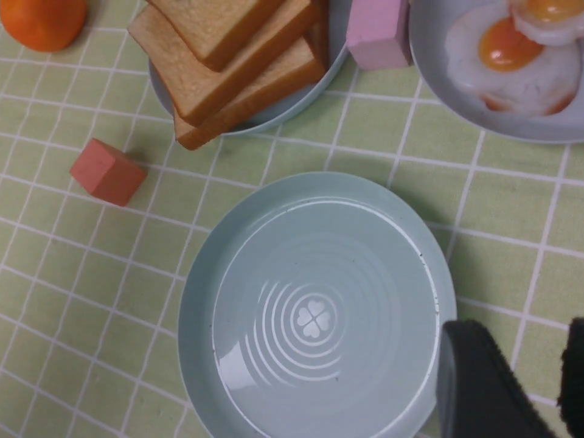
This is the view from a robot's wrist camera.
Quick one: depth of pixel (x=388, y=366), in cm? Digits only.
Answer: 32.0
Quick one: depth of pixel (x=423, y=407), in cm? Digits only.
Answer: 29.6
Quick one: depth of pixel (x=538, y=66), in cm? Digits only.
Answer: 32.3
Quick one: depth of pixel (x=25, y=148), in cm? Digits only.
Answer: 53.7
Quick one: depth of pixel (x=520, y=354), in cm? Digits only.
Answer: 29.3
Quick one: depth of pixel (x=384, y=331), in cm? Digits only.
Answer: 32.7
